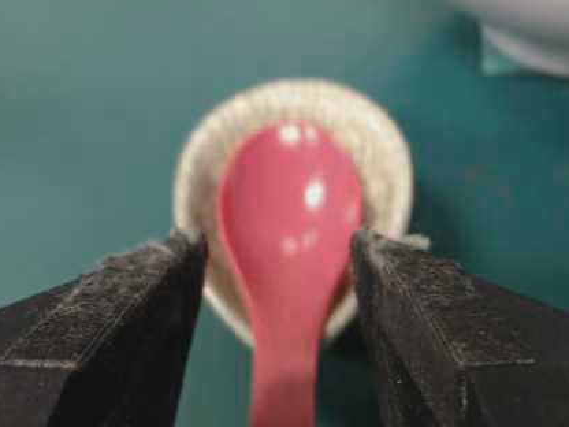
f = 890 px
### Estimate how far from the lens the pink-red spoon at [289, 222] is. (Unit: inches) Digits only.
9.2

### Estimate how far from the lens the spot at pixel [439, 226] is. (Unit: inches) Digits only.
10.1

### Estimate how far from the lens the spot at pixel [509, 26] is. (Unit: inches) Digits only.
10.0

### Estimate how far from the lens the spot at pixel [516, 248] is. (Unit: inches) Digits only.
9.8

